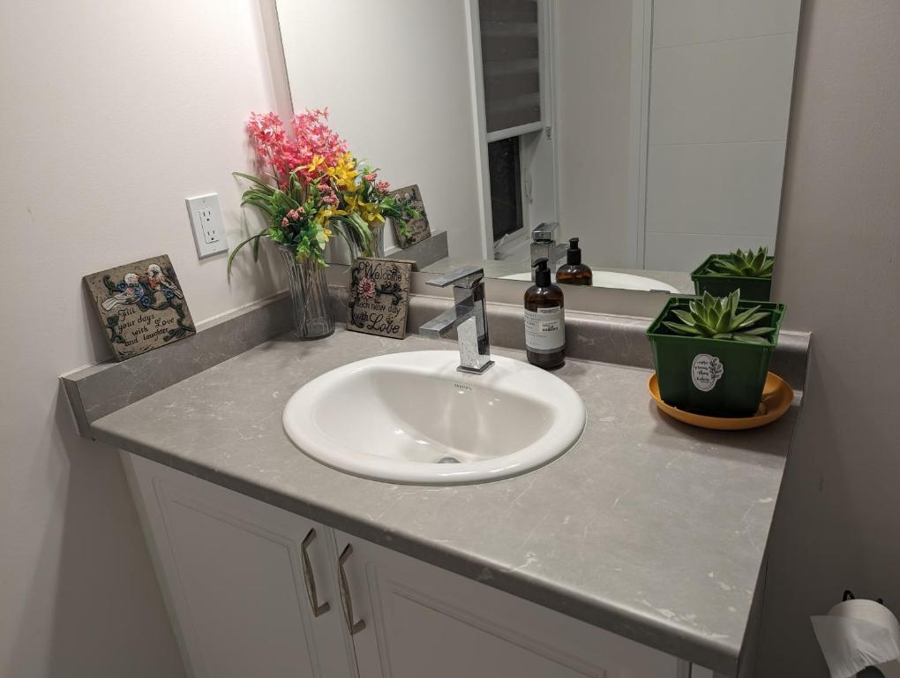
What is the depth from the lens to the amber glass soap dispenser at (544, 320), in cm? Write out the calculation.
Edges: (543, 257), (546, 370)
True size across the line of sight: about 20.1 cm
Apparent size = sqrt((546 - 543)^2 + (370 - 257)^2) = 113 px
Focal length: about 640 px
Depth = focal length * true size / apparent size = 640 * 20.1 / 113 = 113.8 cm
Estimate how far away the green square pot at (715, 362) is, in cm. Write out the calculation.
Edges: (646, 335), (779, 335)
True size across the line of sight: about 19.1 cm
Apparent size = 779 - 646 = 133 px
Depth = focal length * true size / apparent size = 640 * 19.1 / 133 = 91.9 cm
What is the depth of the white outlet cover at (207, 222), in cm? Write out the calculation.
Edges: (201, 195), (214, 256)
True size across the line of sight: about 13.0 cm
Apparent size = sqrt((214 - 201)^2 + (256 - 195)^2) = 62 px
Depth = focal length * true size / apparent size = 640 * 13.0 / 62 = 134.2 cm
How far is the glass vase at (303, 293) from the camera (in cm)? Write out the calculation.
Edges: (287, 247), (305, 340)
True size across the line of sight: about 21.2 cm
Apparent size = sqrt((305 - 287)^2 + (340 - 247)^2) = 95 px
Depth = focal length * true size / apparent size = 640 * 21.2 / 95 = 142.8 cm
